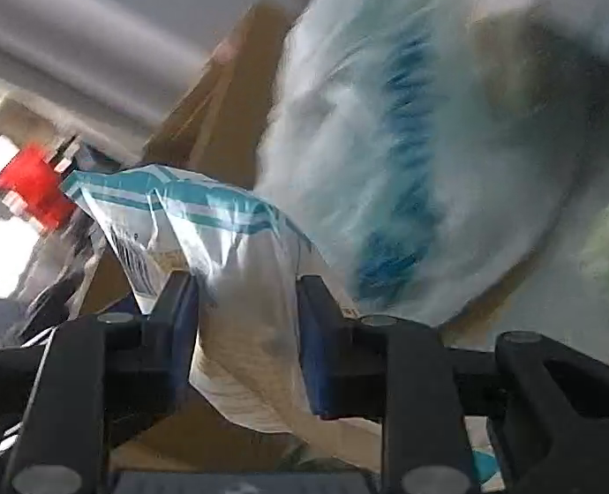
Find the depth of the surface at (x=139, y=85). Give it in feet. -> 6.2 ft from the camera.
Can you estimate how far the surface at (x=484, y=156) is from the surface at (x=121, y=380) (feet)? -> ~0.7 ft
I'd like the distance from the camera to the surface at (x=484, y=156). Give it in feet. -> Close to 0.8 ft.
